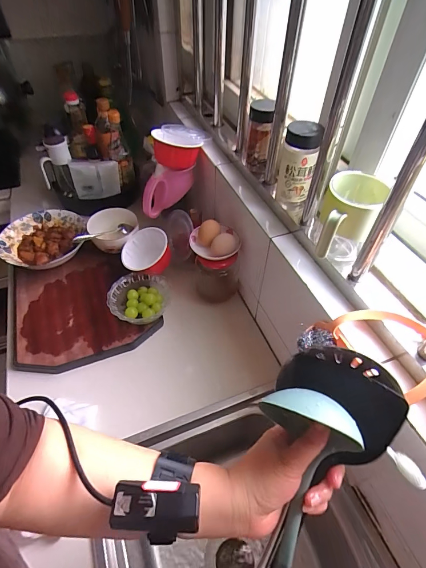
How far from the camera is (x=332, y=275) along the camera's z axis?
0.465 m

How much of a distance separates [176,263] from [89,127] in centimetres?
45.7

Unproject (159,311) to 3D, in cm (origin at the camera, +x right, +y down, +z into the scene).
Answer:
(-11.1, 5.7, 67.3)

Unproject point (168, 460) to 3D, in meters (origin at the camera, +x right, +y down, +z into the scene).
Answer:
(-0.042, 0.166, 0.308)

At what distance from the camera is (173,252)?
0.819 m

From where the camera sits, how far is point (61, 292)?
2.461 ft

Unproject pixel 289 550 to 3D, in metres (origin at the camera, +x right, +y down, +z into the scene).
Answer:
(0.070, 0.246, 0.302)

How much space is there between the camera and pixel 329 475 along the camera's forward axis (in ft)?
1.009

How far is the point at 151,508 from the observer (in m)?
0.251

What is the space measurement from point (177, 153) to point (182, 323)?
0.369 meters

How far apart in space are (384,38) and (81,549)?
796mm

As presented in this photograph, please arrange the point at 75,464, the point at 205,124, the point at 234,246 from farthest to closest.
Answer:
the point at 205,124, the point at 234,246, the point at 75,464

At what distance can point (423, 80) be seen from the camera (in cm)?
37.6

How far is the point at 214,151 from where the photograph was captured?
740mm

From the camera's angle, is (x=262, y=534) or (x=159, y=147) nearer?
(x=262, y=534)

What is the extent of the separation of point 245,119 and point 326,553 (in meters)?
0.856

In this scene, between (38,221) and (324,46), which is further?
(38,221)

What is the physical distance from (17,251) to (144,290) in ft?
1.106

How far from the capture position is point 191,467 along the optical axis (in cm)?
30.8

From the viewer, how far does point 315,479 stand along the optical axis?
1.017 ft

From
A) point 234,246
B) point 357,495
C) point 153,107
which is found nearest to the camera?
point 357,495

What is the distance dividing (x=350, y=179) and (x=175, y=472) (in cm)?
41.1
